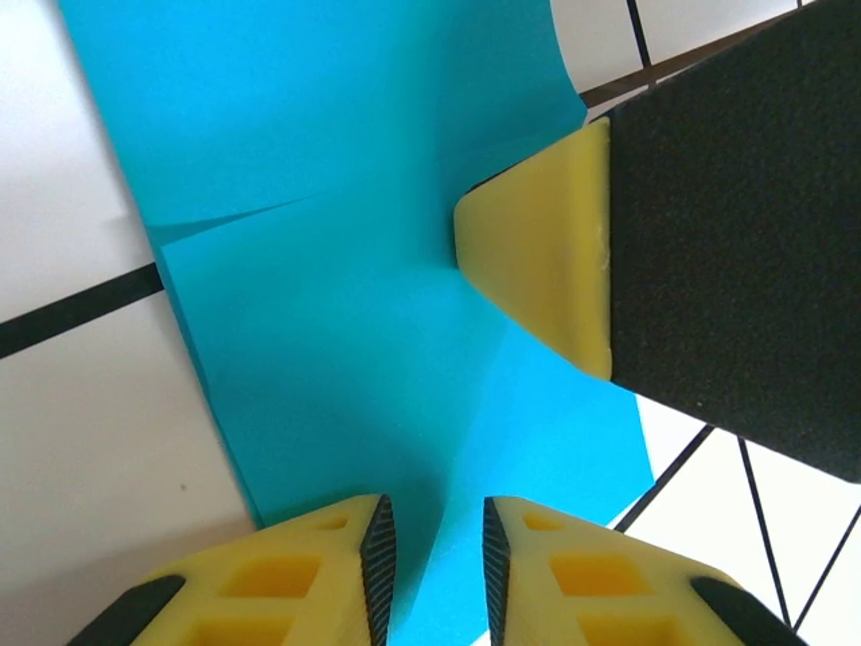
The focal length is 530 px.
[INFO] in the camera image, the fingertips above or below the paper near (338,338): Below
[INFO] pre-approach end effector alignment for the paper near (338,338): Left by 17 mm, then up by 30 mm
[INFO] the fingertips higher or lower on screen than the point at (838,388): Lower
